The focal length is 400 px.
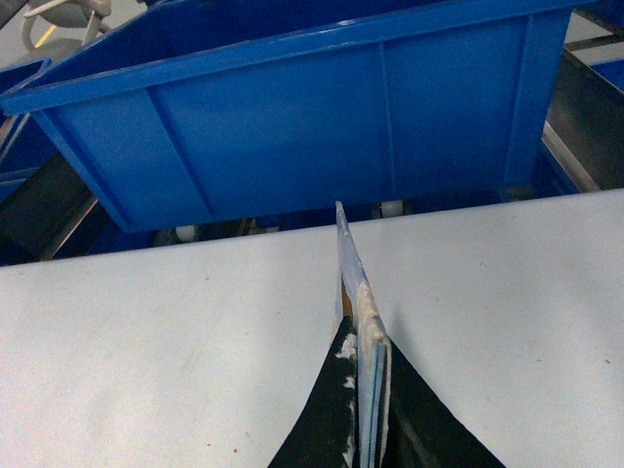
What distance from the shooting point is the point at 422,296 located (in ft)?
0.879

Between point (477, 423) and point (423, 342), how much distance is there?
2.11 inches

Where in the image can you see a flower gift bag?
(351,278)

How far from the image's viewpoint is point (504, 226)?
285 mm

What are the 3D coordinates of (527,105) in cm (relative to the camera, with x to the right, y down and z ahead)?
(16.3, -11.1, 31.5)

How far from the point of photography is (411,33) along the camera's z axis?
10.56 inches

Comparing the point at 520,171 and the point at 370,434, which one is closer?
the point at 370,434

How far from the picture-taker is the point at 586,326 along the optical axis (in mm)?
236

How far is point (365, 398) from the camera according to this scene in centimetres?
7.5

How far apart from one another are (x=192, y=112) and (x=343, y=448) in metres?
0.324

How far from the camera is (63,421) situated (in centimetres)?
26.8

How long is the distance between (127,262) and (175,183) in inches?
3.61

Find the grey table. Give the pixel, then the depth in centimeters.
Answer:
(175, 331), 29.1 centimeters

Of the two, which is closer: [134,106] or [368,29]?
[368,29]

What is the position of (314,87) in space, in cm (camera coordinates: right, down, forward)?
(-0.8, -12.3, 30.8)

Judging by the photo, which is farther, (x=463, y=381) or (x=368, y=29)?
(x=368, y=29)

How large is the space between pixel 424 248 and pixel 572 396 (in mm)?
126

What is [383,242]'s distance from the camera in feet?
0.977

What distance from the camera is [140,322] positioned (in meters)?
0.303
